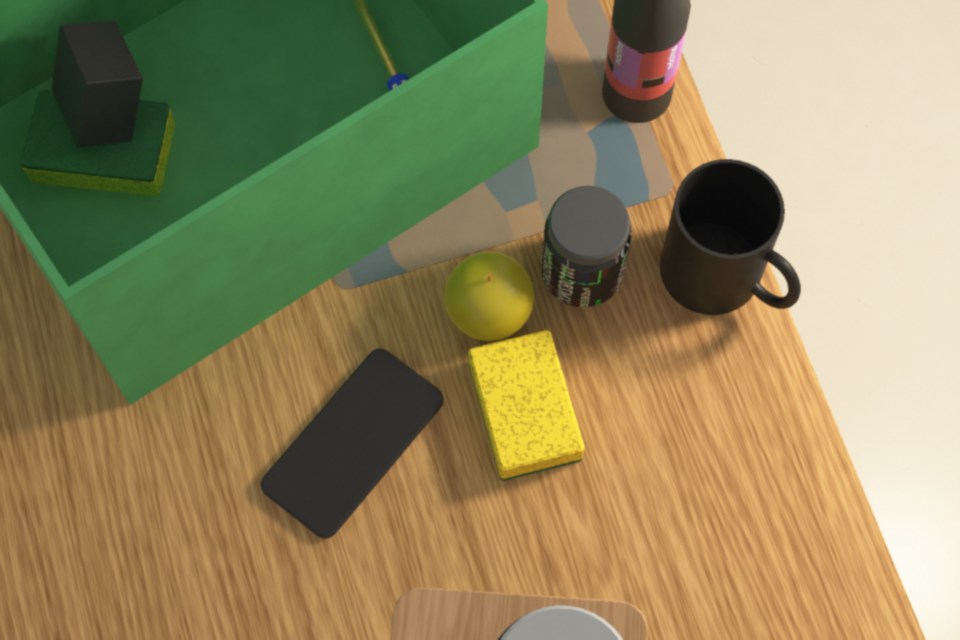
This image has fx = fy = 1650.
**What distance is there between the surface at (695, 48) and the box at (96, 83)?
1: 0.28 m
2: 0.15 m
3: 1.08 m
4: 0.55 m**
3

**In this photo, does the surface at (898, 235) lie less than 5.1 m from the point the shot was taken from?
1: No
2: Yes**
2

**i need the depth for the sponge at (525, 405)
1: 0.68 m
2: 0.19 m
3: 1.28 m
4: 0.36 m**
3

**2.5 m — is the mug at (728, 225) closer than that to the camera?
1: No
2: Yes**
2

**Measure the straight-line distance from the phone at (352, 443) to the mug at (728, 225).
1: 0.64 m
2: 1.13 m
3: 0.36 m
4: 2.02 m**
3

